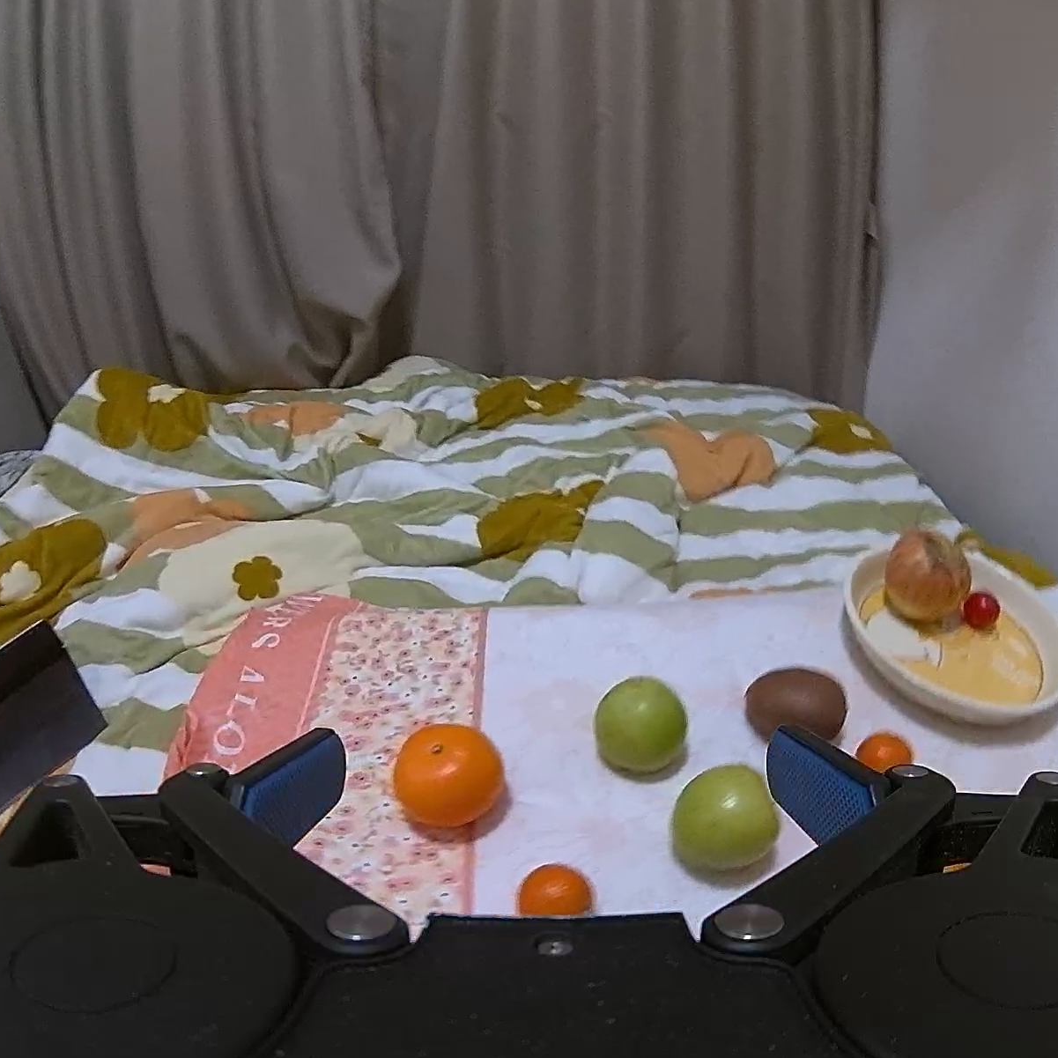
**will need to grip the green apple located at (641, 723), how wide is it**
For the green apple located at (641, 723), the width is 2.0 inches.

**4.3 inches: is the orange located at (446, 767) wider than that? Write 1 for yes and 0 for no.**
0

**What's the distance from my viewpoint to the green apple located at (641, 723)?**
The camera depth at the green apple located at (641, 723) is 13.7 inches.

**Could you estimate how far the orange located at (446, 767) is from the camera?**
In camera coordinates, the orange located at (446, 767) has a depth of 12.6 inches.

